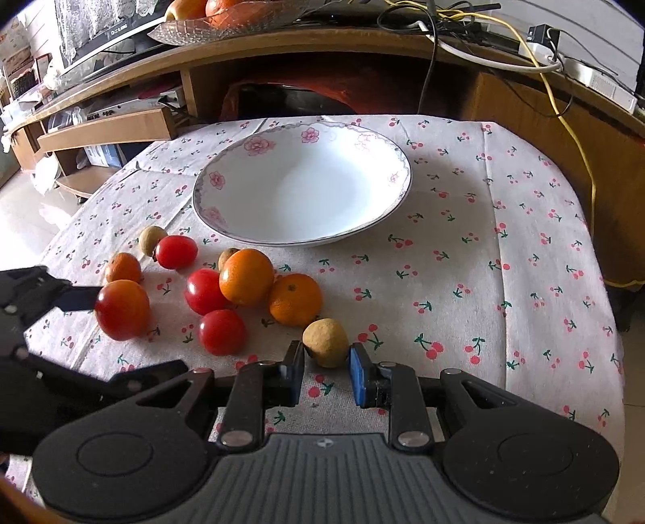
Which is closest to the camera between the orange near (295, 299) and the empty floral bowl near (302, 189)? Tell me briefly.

The orange, it seems.

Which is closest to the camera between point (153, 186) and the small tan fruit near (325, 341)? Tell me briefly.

The small tan fruit near (325, 341), it seems.

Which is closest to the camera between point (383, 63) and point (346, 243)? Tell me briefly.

Point (346, 243), it seems.

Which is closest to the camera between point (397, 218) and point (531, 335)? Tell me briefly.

Point (531, 335), it seems.

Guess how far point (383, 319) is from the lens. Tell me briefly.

0.184 m or so.

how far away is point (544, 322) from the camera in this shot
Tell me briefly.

Roughly 0.167 m.

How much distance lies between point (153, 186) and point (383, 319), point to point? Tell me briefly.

Straight line: 0.298 m.

